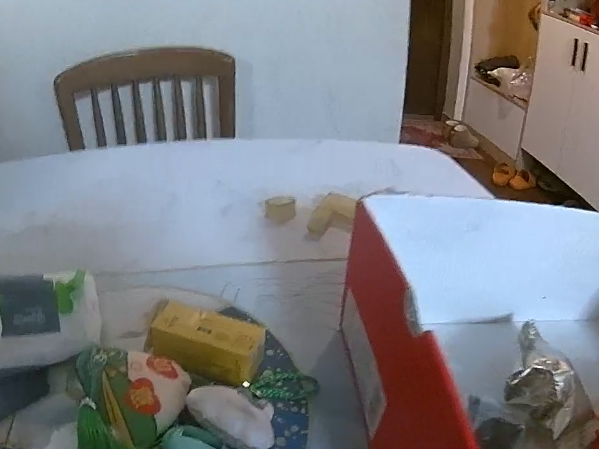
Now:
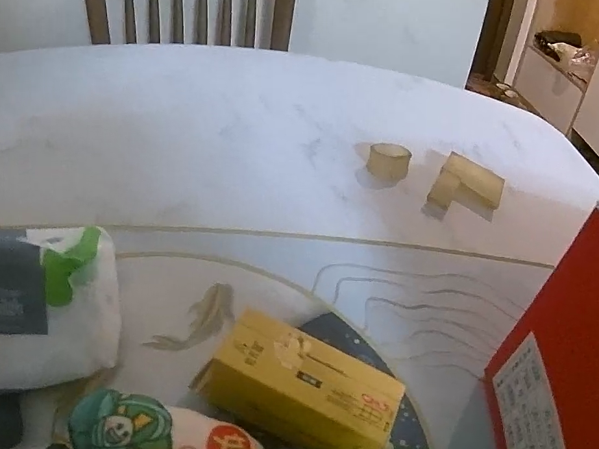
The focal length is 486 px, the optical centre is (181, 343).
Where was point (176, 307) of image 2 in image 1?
[135, 315]
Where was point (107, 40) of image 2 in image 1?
[80, 140]
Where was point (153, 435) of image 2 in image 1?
[118, 358]
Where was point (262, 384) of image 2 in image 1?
[177, 335]
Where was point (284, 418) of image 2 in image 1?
[194, 354]
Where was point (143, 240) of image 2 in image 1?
[113, 281]
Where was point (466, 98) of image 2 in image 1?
[354, 148]
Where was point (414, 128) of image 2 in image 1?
[307, 180]
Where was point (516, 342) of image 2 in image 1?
[345, 297]
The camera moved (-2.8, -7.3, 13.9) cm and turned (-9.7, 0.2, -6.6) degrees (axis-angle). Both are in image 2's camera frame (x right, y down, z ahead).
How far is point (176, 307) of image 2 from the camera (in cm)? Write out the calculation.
In image 1: (135, 315)
Lens distortion: small
With the camera's turn undone = (135, 315) rotated by (9.7, -0.2, 6.6) degrees = (141, 226)
Parallax in y = 226 − 307 = -81 px
Pixels from centre = 226 − 343 = -117 px
Depth = (focal length × move down − pixels from centre × move ahead) ÷ parallax = (486 × (-7.3) − (-117) × 13.9) ÷ (-81) = (-3547.8 − (-1626.3)) ÷ (-81) = -1921.5 ÷ (-81) = 23.7 cm
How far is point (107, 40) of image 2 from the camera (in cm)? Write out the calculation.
In image 1: (80, 140)
Lens distortion: too large to triangulate
Estimated depth ≈ 91.6 cm
